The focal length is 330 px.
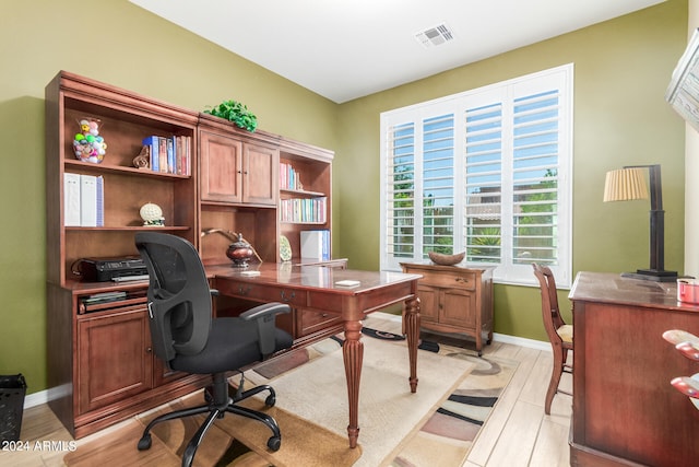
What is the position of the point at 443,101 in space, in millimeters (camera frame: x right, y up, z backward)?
(1105, 1546, -3840)

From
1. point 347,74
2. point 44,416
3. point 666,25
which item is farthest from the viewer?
point 347,74

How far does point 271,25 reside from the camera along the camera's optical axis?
3.02 meters

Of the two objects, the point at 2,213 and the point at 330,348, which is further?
the point at 330,348

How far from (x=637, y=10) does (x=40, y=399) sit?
5501 millimetres

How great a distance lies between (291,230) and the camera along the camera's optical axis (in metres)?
4.00

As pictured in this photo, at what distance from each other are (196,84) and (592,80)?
368 centimetres

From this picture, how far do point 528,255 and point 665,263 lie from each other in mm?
1007

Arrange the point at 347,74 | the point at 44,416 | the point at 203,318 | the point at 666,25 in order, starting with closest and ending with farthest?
1. the point at 203,318
2. the point at 44,416
3. the point at 666,25
4. the point at 347,74

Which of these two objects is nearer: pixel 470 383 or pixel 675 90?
pixel 675 90

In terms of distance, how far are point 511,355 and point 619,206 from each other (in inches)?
64.6

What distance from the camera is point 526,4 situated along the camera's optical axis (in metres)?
2.73

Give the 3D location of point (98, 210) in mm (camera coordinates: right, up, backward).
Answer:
(-1720, 157, -2252)

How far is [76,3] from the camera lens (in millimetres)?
2389

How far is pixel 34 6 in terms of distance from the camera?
2199mm

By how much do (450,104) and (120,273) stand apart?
3591 millimetres

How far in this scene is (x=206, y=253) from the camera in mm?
3154

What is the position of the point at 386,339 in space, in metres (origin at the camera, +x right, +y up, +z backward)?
(0.39, -1.14, -3.54)

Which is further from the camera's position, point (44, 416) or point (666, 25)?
point (666, 25)

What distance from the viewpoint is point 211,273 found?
2512 millimetres

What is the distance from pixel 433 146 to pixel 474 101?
25.2 inches

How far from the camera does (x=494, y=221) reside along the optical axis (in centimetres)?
351

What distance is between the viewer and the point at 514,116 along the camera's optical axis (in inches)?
132
